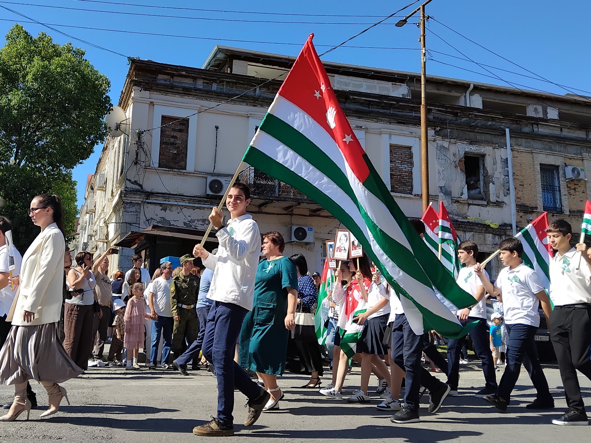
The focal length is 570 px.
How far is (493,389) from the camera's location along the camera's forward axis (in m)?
7.29

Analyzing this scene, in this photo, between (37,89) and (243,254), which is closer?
(243,254)

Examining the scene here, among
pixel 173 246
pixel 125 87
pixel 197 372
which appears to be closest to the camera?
pixel 197 372

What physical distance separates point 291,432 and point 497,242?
2183cm

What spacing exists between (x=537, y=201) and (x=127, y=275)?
64.8ft

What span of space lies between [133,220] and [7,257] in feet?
48.8

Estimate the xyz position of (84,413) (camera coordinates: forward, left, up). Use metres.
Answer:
(5.48, 2.04, -1.85)

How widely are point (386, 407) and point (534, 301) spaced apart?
211 centimetres

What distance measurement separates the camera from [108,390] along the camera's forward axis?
730cm

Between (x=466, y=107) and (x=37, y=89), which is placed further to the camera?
(x=466, y=107)

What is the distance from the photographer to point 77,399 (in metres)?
6.38

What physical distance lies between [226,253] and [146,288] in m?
8.04

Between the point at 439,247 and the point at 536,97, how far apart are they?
22.1m

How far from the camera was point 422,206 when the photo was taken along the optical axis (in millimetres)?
24359

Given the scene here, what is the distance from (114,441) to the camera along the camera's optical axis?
168 inches

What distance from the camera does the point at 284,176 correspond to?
534cm

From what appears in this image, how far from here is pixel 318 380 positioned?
327 inches

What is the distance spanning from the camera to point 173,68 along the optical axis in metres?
21.2

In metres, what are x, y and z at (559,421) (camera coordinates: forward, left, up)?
(5.67, -2.63, -1.99)

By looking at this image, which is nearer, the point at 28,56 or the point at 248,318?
the point at 248,318

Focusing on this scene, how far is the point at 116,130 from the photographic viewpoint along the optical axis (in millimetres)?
20906

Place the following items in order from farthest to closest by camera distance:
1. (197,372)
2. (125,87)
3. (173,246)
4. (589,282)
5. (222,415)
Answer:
(125,87) → (173,246) → (197,372) → (589,282) → (222,415)

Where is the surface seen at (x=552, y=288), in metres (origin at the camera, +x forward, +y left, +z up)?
(6.04, -2.73, -0.71)
